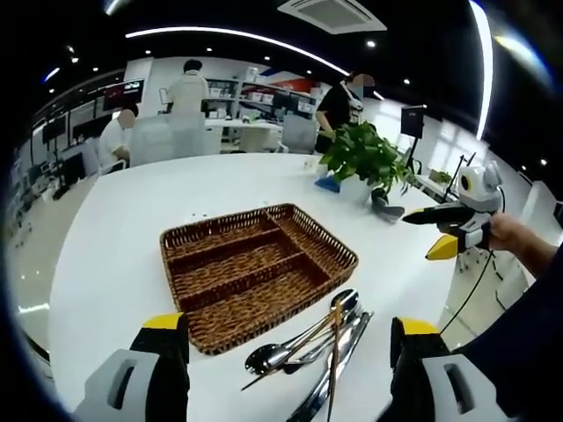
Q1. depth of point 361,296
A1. The camera is 358 millimetres from point 361,296.

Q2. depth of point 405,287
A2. The camera is 398 millimetres from point 405,287.

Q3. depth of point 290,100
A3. The camera is 3095 millimetres from point 290,100.

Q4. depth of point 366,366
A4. The camera is 229 millimetres from point 366,366.

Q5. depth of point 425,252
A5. The camera is 562 millimetres from point 425,252.

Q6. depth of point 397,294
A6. The camera is 377 millimetres from point 397,294.

